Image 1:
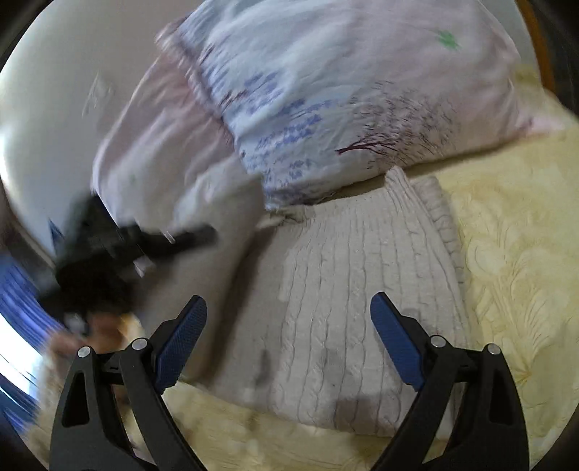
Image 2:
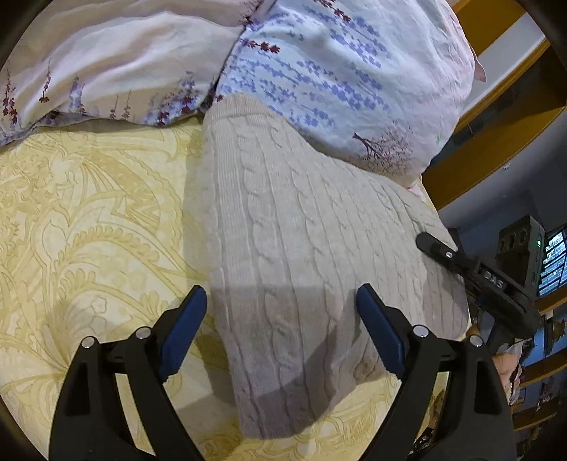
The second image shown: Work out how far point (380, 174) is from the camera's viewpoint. 296 mm
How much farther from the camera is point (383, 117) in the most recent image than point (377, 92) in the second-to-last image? 34 mm
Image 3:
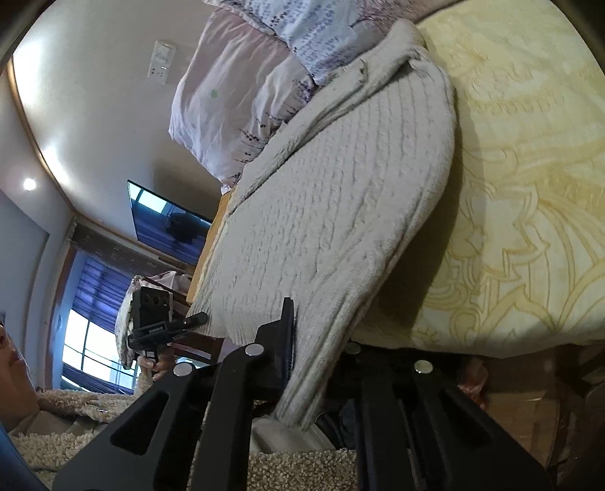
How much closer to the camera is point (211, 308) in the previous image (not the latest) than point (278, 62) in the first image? 69 mm
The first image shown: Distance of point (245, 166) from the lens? 310 mm
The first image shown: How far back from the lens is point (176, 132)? 299 mm
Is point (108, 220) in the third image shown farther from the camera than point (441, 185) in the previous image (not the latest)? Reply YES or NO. YES
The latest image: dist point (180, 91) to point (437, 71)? 613 mm
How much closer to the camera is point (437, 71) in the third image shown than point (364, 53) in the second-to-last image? 27 mm
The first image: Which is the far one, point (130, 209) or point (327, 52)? point (130, 209)
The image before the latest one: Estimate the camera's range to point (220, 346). 120 mm
